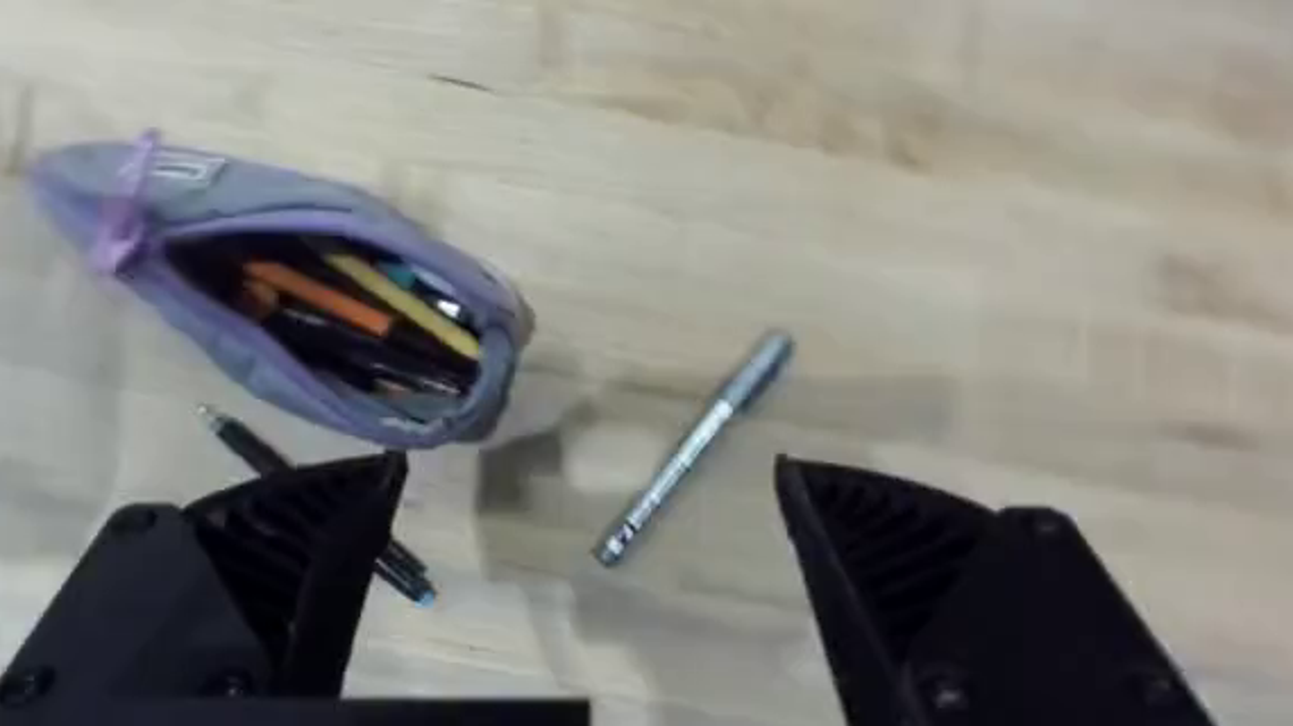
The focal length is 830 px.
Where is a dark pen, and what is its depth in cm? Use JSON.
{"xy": [252, 448], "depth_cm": 40.5}
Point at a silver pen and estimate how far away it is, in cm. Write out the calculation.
Pixel: (695, 445)
Edge pixels: (599, 561), (788, 334)
Size in pixels = √((788 − 599)² + (561 − 334)²) = 295 px
Physical size ≈ 14.1 cm
Distance = focal length × physical size ÷ size in pixels = 830 × 14.1 ÷ 295 = 39.7 cm
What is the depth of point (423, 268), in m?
0.325
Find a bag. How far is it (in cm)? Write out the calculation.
Pixel: (298, 307)
Edge pixels: (37, 157), (508, 392)
Size in pixels = √((508 − 37)² + (392 − 157)²) = 526 px
Physical size ≈ 22.4 cm
Distance = focal length × physical size ÷ size in pixels = 830 × 22.4 ÷ 526 = 35.3 cm
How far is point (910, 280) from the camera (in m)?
0.406
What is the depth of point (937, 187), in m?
0.407
